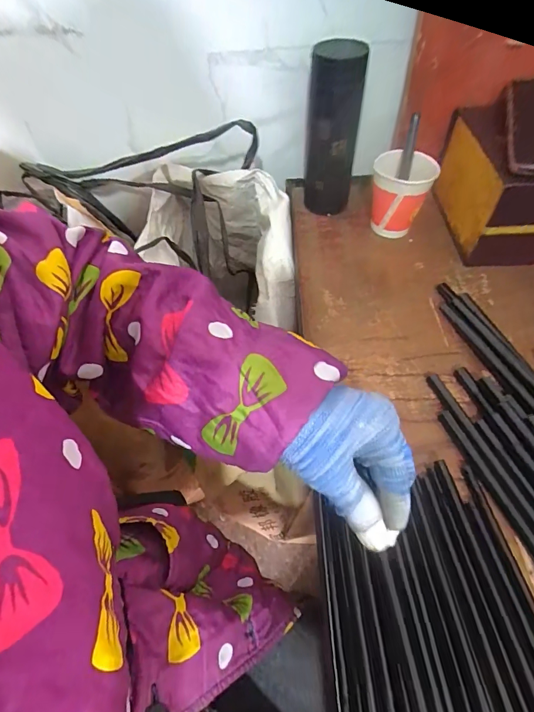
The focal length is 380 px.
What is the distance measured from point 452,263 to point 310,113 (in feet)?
0.887

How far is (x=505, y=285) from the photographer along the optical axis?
45.6 centimetres

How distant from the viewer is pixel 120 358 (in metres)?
0.272

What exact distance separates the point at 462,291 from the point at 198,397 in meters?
0.355

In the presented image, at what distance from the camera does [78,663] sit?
15.8 centimetres

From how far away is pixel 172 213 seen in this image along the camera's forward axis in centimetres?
55.0

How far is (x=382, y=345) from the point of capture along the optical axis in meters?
0.405

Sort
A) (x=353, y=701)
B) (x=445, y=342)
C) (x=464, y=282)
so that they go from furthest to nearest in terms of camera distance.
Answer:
(x=464, y=282), (x=445, y=342), (x=353, y=701)

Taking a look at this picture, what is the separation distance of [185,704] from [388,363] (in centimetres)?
33.1

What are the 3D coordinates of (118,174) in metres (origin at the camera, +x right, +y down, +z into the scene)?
(-0.211, -0.258, 0.533)

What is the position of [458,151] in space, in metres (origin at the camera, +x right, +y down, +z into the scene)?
(0.249, -0.265, 0.487)

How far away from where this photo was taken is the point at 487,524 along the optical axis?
29.7 centimetres

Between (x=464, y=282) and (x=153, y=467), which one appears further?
(x=153, y=467)

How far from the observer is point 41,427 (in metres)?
0.190

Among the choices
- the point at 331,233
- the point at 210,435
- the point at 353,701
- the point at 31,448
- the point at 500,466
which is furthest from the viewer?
the point at 331,233

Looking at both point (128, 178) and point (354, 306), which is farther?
point (128, 178)

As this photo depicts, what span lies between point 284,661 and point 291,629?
32 mm

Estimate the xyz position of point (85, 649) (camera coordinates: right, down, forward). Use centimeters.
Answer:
(-7.9, 12.8, 16.3)

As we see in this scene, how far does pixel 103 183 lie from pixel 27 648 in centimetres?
58.7

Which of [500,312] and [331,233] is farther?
[331,233]

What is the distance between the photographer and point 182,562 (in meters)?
0.349

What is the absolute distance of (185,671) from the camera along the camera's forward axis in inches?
11.20

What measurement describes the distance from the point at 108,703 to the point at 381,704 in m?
0.220
